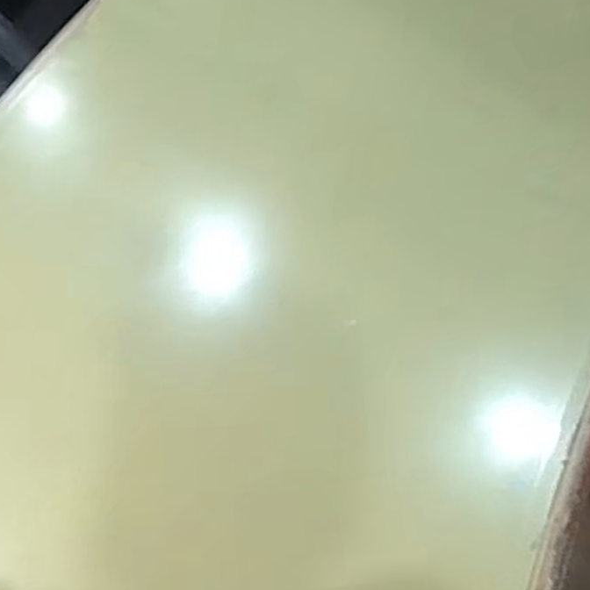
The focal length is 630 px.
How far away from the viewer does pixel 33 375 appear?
59.7 cm

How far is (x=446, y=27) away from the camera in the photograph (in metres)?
1.135

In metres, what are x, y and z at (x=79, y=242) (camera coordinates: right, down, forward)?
(-0.241, -0.055, 0.664)

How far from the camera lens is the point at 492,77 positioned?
107.6 centimetres

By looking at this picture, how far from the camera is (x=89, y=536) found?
22.26 inches

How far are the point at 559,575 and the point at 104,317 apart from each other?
0.489 metres

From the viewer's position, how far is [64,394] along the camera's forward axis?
0.601 meters

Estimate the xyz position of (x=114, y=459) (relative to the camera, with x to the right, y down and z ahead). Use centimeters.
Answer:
(-18.6, 16.8, 59.8)

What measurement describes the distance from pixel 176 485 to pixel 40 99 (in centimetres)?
49.4

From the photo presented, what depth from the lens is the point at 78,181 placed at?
0.718m

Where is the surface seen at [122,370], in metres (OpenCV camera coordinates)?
(-0.182, 0.080, 0.621)

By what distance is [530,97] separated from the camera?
1.015 m

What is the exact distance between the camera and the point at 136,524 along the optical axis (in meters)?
0.577

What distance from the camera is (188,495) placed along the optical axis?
59.6 cm
